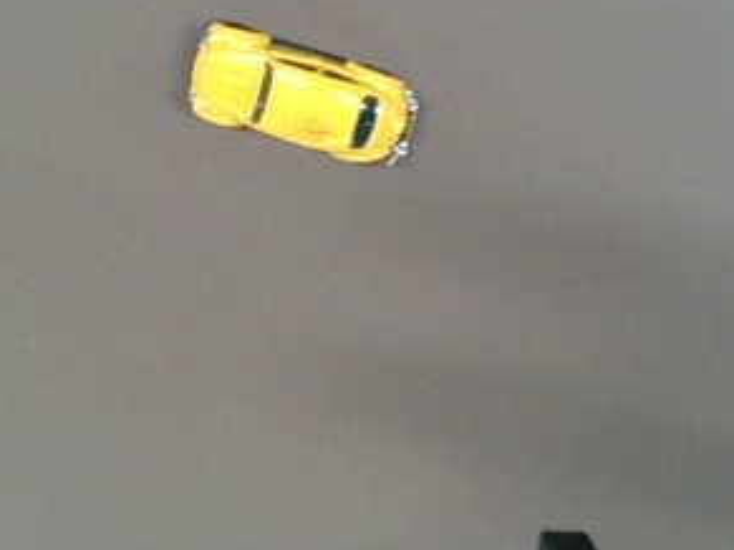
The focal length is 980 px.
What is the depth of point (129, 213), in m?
0.508
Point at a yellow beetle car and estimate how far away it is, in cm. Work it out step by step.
Location: (331, 104)
Edges: (195, 65), (411, 127)
Apparent span = sqrt((411 - 195)^2 + (127 - 65)^2) = 225 px
Physical span: about 10.8 cm
Distance = focal length * physical span / apparent span = 980 * 10.8 / 225 = 47.0 cm
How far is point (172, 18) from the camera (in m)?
0.483
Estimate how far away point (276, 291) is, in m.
0.516
